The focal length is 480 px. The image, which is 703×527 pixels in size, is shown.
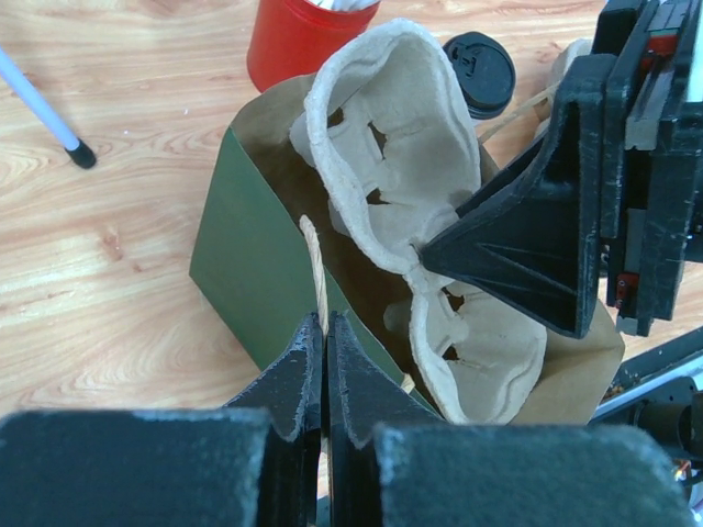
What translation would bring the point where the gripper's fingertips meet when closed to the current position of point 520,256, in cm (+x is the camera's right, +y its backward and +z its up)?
(7.5, -4.3, 2.2)

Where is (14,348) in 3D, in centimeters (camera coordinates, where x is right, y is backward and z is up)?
(-28.7, -38.8, -7.2)

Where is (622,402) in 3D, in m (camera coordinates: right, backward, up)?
(0.331, -0.591, -0.170)

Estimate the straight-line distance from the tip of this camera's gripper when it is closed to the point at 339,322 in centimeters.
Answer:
1.6

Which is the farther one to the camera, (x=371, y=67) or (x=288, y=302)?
(x=288, y=302)

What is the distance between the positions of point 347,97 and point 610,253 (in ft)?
0.456

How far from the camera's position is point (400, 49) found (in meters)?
0.230

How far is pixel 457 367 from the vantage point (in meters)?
0.293

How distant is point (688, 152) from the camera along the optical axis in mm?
118

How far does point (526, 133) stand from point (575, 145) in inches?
21.12

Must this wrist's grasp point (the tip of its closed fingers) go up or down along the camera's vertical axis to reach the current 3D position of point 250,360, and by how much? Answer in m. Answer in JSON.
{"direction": "down", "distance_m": 0.075}

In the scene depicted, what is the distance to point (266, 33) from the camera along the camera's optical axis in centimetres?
45.0

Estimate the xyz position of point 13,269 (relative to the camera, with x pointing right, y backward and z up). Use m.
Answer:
(-0.298, -0.401, -0.005)

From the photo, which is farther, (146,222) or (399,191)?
(146,222)

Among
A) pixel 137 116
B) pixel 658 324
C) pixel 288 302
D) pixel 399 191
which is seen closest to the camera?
pixel 399 191

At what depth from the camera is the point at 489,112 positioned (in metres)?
0.480

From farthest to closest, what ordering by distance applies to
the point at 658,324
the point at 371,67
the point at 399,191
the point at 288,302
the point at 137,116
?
the point at 658,324, the point at 137,116, the point at 288,302, the point at 399,191, the point at 371,67

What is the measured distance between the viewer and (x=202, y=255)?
383mm

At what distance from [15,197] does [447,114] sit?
0.393m

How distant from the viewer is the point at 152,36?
49.6 cm

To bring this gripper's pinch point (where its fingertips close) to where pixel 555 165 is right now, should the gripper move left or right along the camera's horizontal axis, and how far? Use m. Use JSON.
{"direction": "right", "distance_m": 0.072}

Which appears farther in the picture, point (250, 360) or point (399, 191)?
point (250, 360)

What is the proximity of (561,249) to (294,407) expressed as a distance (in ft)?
0.442

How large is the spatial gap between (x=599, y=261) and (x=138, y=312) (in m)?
0.387

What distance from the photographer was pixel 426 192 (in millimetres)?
261

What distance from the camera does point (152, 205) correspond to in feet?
1.493

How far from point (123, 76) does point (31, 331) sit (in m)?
0.267
